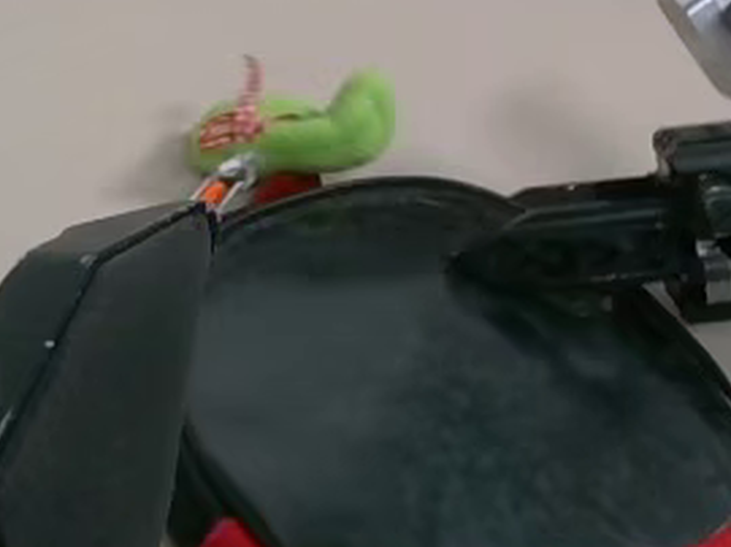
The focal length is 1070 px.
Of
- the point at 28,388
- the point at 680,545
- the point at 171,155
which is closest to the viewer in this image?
the point at 28,388

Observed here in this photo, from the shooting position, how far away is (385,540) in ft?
0.838

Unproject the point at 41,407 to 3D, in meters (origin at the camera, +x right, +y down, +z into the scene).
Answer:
(-0.020, 0.008, 0.069)

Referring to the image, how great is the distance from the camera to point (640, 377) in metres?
0.313

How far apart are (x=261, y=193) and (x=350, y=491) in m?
0.115

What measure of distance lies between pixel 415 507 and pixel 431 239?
101 mm

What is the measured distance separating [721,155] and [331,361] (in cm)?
13.0

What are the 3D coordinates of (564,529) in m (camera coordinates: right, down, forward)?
(0.049, 0.063, 0.269)

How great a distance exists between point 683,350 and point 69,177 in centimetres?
19.6

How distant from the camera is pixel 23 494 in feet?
0.220

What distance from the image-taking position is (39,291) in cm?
7.8

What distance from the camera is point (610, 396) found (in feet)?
1.002

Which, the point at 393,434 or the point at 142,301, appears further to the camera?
the point at 393,434

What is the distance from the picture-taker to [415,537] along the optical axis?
0.847 feet

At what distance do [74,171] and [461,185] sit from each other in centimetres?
12.4

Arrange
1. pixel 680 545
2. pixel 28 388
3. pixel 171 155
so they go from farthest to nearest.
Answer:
pixel 171 155 → pixel 680 545 → pixel 28 388

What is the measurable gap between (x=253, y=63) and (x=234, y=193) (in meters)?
0.095

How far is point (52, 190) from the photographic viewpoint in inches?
13.11

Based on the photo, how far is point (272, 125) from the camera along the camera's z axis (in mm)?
350

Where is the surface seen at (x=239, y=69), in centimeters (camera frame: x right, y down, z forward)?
(-4.8, -7.9, 41.1)

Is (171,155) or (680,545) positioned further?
(171,155)

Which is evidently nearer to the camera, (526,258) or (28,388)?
(28,388)

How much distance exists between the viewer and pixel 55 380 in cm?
7.1
